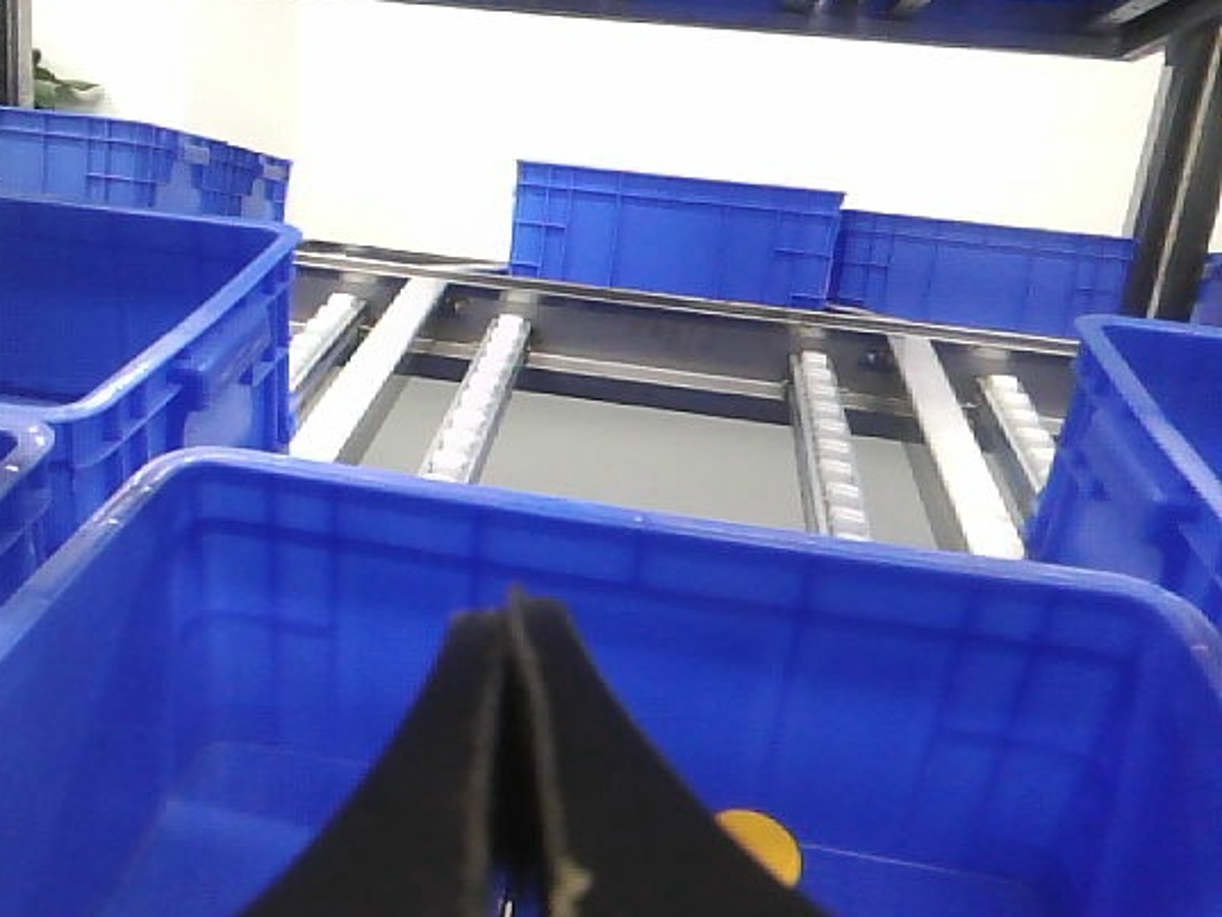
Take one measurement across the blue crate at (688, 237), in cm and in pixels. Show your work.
Physical span ≈ 42.2 cm
Edges: (514, 219), (831, 251)
Span in pixels = √((831 − 514)² + (251 − 219)²) = 319 px
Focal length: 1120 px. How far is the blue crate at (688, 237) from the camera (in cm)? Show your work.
Distance = focal length × physical span / span in pixels = 1120 × 42.2 / 319 = 148.2 cm
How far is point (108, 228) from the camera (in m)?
0.822
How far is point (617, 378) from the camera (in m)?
1.136
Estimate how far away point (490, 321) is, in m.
1.166
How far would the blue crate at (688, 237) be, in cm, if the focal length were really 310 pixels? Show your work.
Distance = focal length × physical span / span in pixels = 310 × 42.2 / 319 = 41.0 cm
